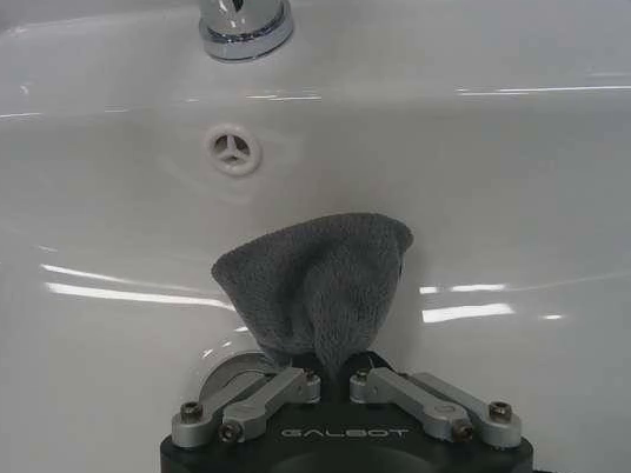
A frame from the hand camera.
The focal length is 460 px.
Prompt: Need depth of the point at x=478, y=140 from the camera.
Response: 206 mm

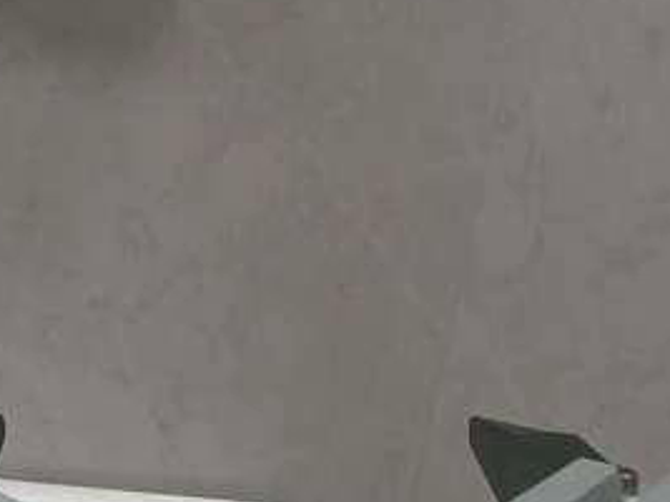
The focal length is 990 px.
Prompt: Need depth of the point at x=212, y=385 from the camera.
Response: 566 mm

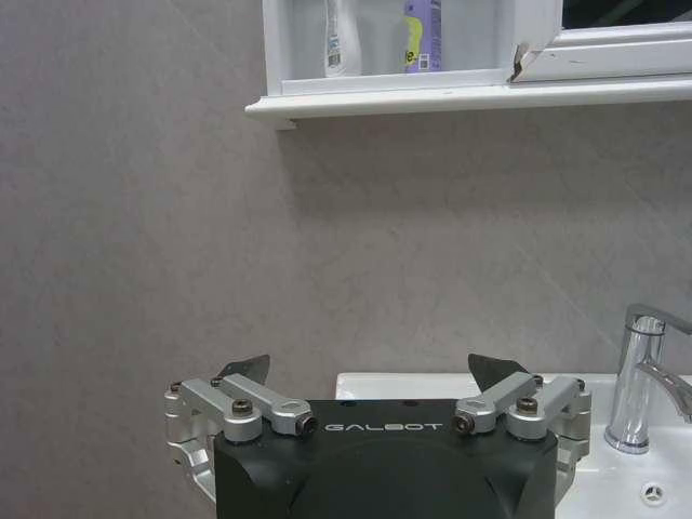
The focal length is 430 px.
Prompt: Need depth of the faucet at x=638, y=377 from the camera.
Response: 527 mm

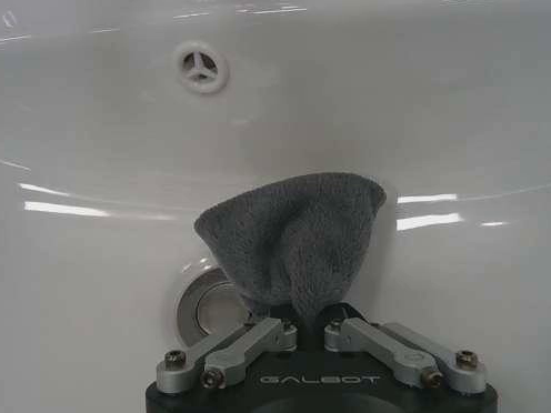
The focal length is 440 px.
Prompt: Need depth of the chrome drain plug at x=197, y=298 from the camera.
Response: 265 mm

